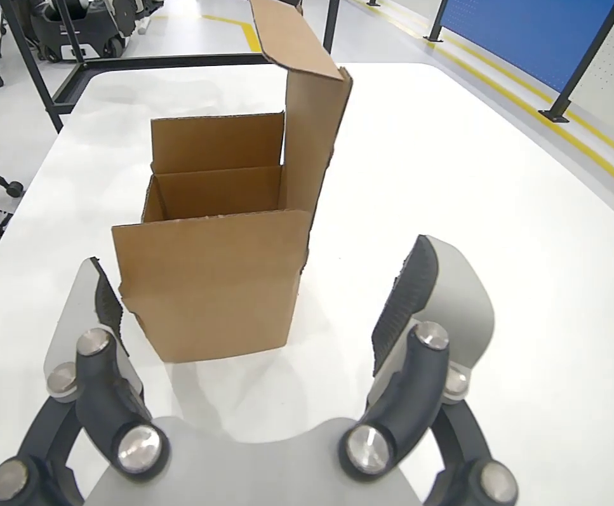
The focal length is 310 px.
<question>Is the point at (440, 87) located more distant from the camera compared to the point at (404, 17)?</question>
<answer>no</answer>
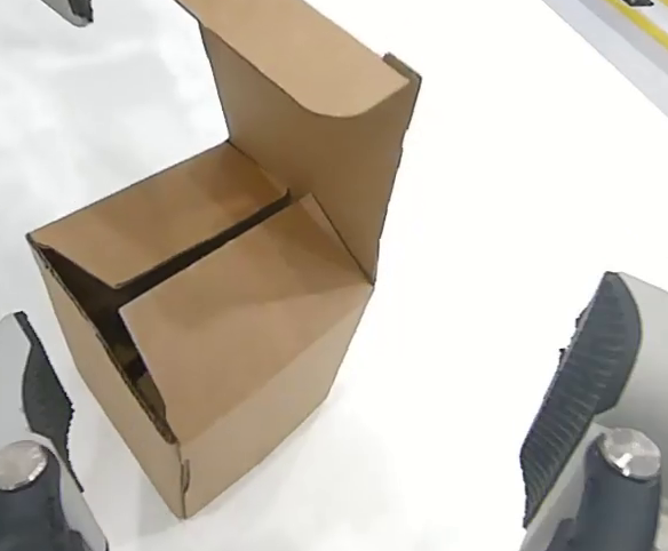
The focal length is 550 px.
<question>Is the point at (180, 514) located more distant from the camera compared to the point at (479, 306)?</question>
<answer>no</answer>
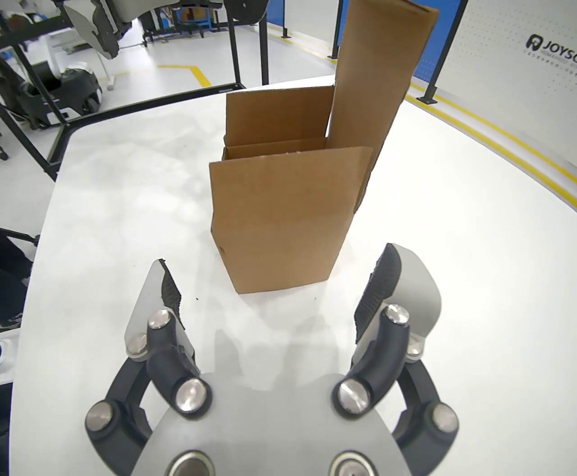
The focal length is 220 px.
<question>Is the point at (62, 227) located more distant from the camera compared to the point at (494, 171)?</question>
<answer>no</answer>
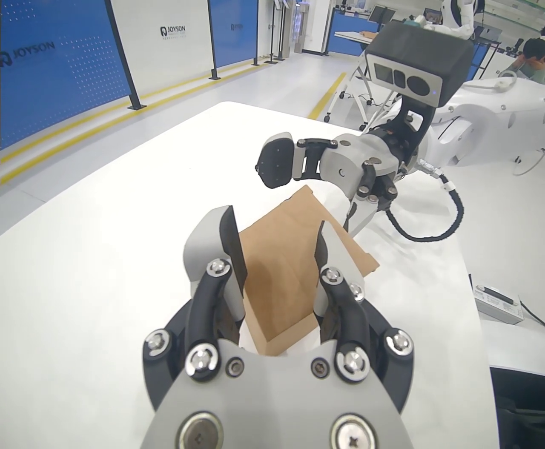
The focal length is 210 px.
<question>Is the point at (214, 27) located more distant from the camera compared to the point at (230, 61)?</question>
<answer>no</answer>
